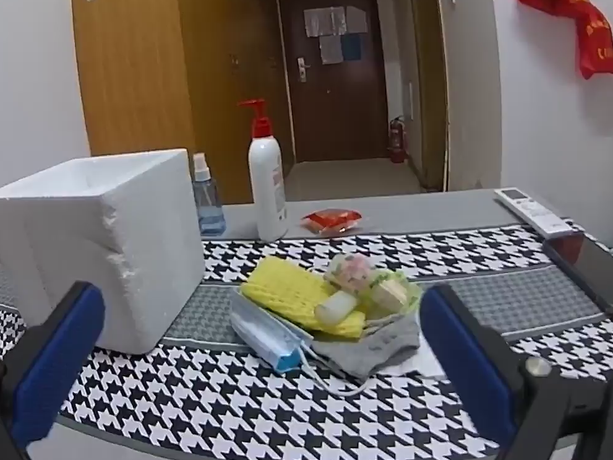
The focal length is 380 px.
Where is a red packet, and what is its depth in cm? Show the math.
Location: (332, 220)
Edge pixels: (301, 222), (359, 222)
Span in the image = 359 − 301 = 58 px
True span ≈ 8.9 cm
Depth = focal length × true span ÷ span in the image = 380 × 8.9 ÷ 58 = 58.3 cm
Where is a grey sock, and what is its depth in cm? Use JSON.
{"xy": [375, 347], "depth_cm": 27.8}
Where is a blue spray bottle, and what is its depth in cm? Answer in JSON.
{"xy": [206, 204], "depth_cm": 58.5}
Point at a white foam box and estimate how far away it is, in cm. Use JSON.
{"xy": [103, 238], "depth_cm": 28.9}
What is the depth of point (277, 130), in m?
3.403
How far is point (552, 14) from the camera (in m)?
1.018
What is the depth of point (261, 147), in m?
0.516
